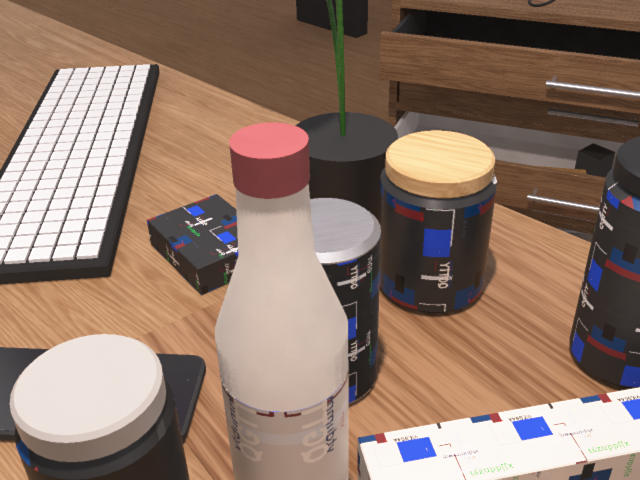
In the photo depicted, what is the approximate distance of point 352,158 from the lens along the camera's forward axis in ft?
1.906

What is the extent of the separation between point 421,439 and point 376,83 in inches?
87.79

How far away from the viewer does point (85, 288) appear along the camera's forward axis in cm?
58.5

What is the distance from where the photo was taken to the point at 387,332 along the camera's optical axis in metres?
0.532

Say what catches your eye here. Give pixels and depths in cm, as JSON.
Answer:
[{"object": "box", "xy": [199, 241], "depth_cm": 58.8}, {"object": "keyboard", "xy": [73, 174], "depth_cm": 70.3}]

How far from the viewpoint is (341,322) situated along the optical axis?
0.323 metres

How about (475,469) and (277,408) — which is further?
(475,469)

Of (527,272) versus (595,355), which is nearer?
(595,355)

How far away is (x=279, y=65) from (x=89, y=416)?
2511 mm

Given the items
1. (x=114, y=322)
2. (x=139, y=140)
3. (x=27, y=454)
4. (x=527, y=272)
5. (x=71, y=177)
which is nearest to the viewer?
(x=27, y=454)

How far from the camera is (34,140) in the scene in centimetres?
76.4

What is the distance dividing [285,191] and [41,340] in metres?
0.333

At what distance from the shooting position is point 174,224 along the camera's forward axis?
1.999ft

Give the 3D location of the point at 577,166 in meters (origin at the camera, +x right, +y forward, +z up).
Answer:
(0.526, 1.508, 0.150)

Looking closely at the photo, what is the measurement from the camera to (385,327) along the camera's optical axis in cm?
53.7

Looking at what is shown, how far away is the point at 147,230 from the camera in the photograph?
651 millimetres

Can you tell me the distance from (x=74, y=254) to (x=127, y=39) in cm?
256.4

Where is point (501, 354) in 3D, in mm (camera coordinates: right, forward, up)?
(126, 511, -79)
